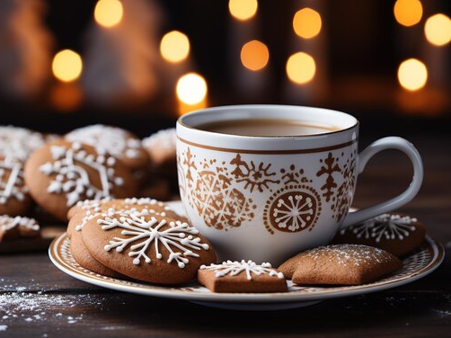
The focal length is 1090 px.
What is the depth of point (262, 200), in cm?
53.9
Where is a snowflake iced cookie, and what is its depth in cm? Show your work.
Pixel: (148, 247)
Opposite edges: (82, 235), (215, 259)
Span in the image = √((215 - 82)² + (259 - 235)²) = 135 px
Real span ≈ 6.5 cm
Depth = focal length · real span / span in the image = 1090 · 6.5 / 135 = 52.5 cm
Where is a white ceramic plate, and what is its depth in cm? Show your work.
Pixel: (253, 301)
Opposite edges: (57, 266), (442, 261)
Span in the image = √((442 - 57)² + (266 - 261)²) = 385 px
Real span ≈ 18.2 cm
Depth = focal length · real span / span in the image = 1090 · 18.2 / 385 = 51.5 cm
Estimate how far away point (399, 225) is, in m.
0.589
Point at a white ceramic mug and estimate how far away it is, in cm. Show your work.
Pixel: (276, 181)
Opposite edges: (181, 184), (421, 175)
Span in the image = √((421 - 181)² + (184 - 175)²) = 240 px
Real span ≈ 12.1 cm
Depth = focal length · real span / span in the image = 1090 · 12.1 / 240 = 55.0 cm
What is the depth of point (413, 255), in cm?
57.7
